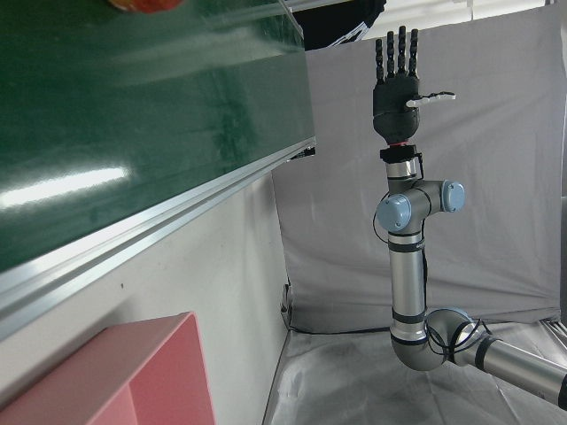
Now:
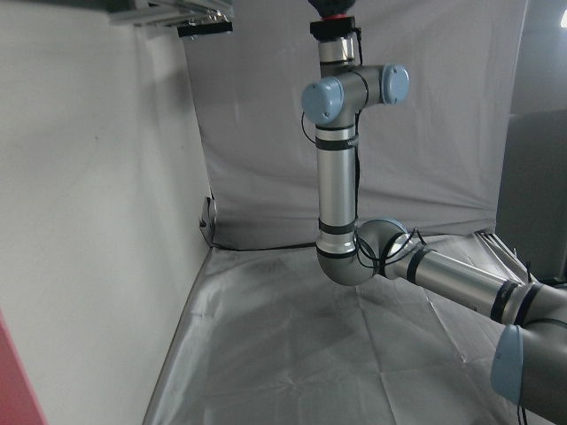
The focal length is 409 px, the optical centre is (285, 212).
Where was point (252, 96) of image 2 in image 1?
[325, 198]
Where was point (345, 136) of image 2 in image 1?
[414, 241]
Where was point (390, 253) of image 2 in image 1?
[458, 341]
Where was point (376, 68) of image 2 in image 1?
[435, 183]
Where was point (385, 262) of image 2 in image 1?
[454, 350]
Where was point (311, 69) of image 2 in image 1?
[375, 175]
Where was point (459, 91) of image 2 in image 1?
[511, 191]
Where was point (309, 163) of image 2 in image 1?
[377, 254]
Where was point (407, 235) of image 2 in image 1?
[473, 325]
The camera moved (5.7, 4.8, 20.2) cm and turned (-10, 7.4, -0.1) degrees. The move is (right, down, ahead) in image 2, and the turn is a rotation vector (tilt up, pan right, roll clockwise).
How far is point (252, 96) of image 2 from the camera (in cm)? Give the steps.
Same point in image 1: (325, 198)
Lens distortion: small
Without the rotation = (325, 198) rotated by (10, -7.4, 0.1) degrees = (272, 126)
Parallax in y = 126 − 96 = 30 px
Pixels from centre = 126 − 212 = -86 px
Depth = (focal length × move down − pixels from centre × move ahead) / parallax = (409 × 4.8 − (-86) × 20.2) / 30 = (1963.2 − (-1737.2)) / 30 = 3700.4 / 30 = 123.3 cm
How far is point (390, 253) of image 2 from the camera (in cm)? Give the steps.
Same point in image 1: (458, 341)
Lens distortion: small
Without the rotation = (458, 341) rotated by (10, -7.4, 0.1) degrees = (393, 262)
Parallax in y = 262 − 253 = 9 px, too small to triangulate
Estimated depth ≈ 89.8 cm
